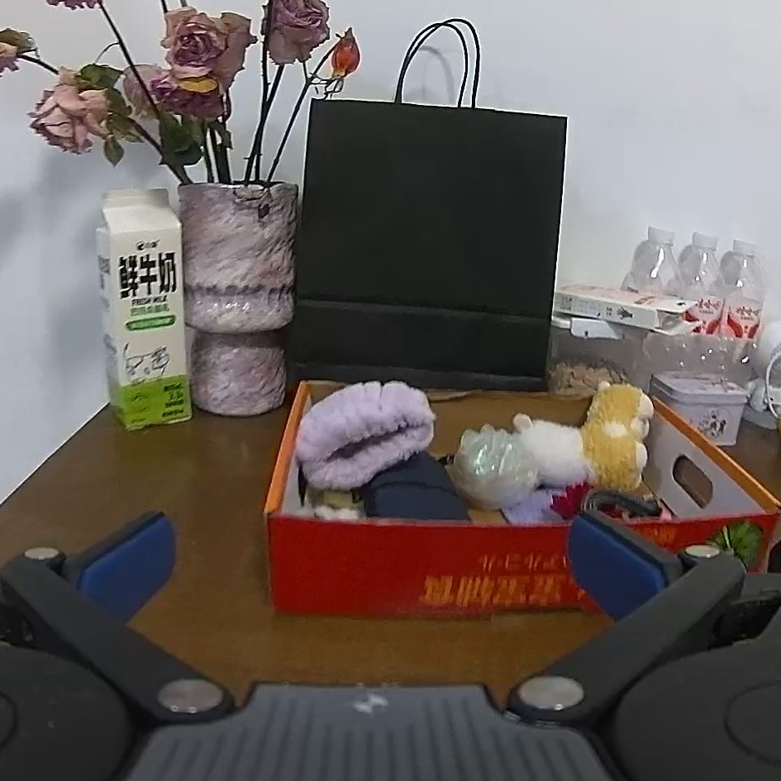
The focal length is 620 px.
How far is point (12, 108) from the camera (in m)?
0.652
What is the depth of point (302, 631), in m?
0.330
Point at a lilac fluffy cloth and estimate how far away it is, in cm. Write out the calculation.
Position in the image: (364, 430)
Edges: (338, 390), (384, 469)
Apparent size = √((384 - 338)² + (469 - 390)²) = 91 px
True size ≈ 6.4 cm
Depth = focal length · true size / apparent size = 620 · 6.4 / 91 = 43.6 cm
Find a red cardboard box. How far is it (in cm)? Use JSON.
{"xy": [368, 568], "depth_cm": 32.8}
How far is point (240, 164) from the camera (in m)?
0.665
